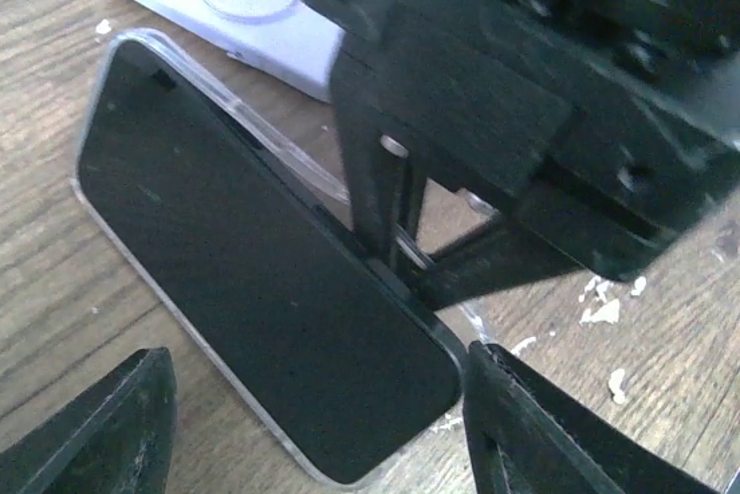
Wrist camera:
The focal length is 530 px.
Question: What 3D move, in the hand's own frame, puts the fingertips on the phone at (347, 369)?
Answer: right by 0.8 centimetres, down by 3.6 centimetres and forward by 3.9 centimetres

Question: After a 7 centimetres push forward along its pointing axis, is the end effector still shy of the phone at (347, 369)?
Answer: no

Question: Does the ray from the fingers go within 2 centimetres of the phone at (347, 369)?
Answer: no

